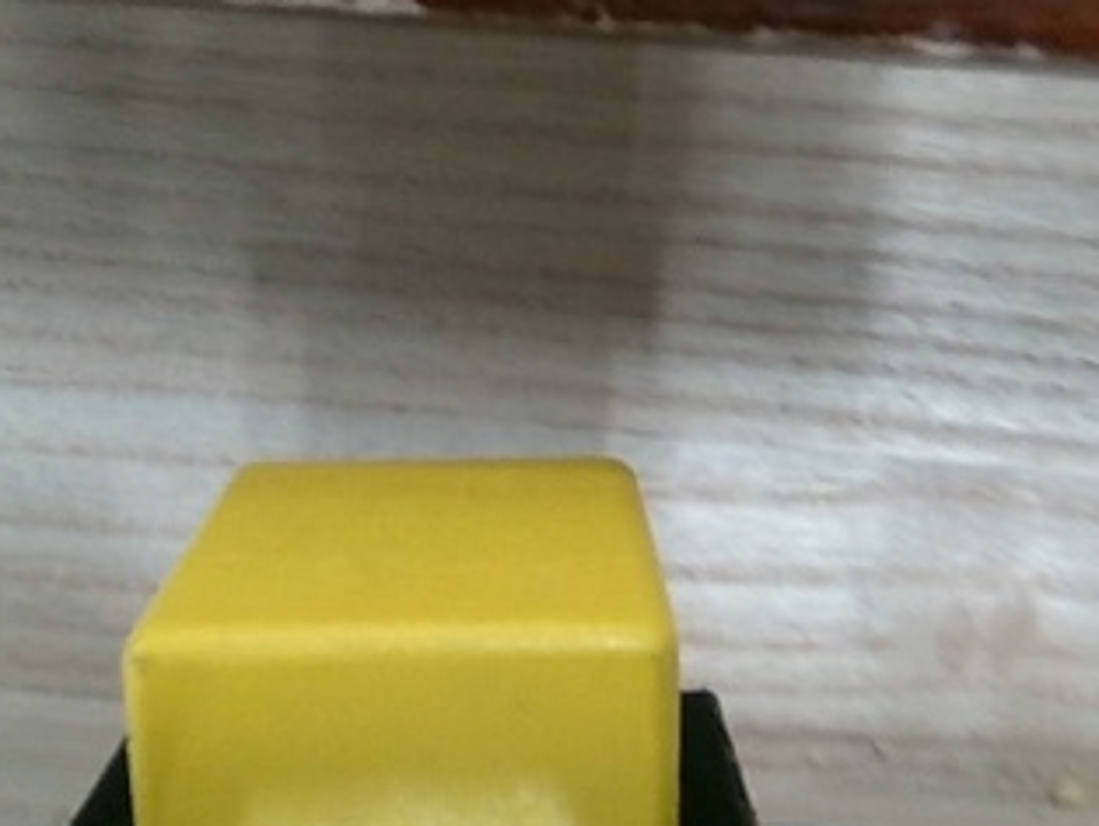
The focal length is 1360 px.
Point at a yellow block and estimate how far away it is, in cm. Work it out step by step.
Position in the image: (397, 670)
Edges: (134, 780), (673, 780)
Size in the image = 673 - 134 = 539 px
Real size ≈ 4.9 cm
Distance from the camera = focal length · real size / size in the image = 1360 · 4.9 / 539 = 12.4 cm
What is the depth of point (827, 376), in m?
0.219
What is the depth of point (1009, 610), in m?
0.218
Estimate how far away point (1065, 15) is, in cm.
12.6
